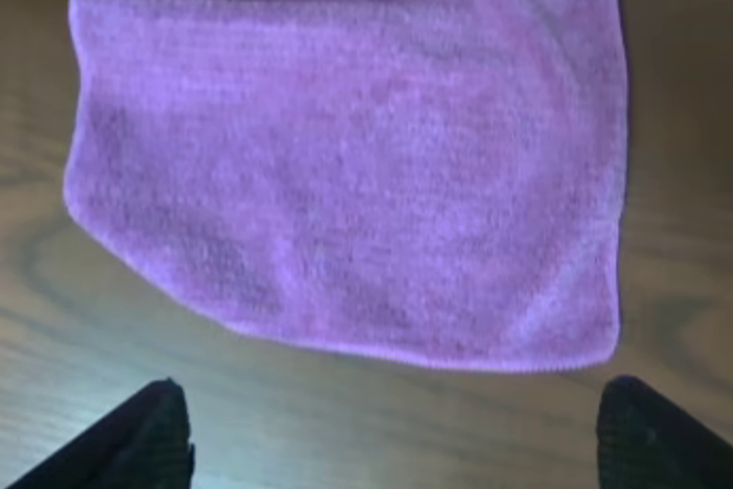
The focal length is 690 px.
what sideways move puts the gripper in line with the cloth at [345, 171]? [cm] Tell me briefly. Answer: Around 2.2 centimetres to the left.
How far ahead of your fingertips is the cloth at [345, 171], counting only the way the gripper faces? [cm] Tell me briefly. Answer: Approximately 26.0 centimetres.
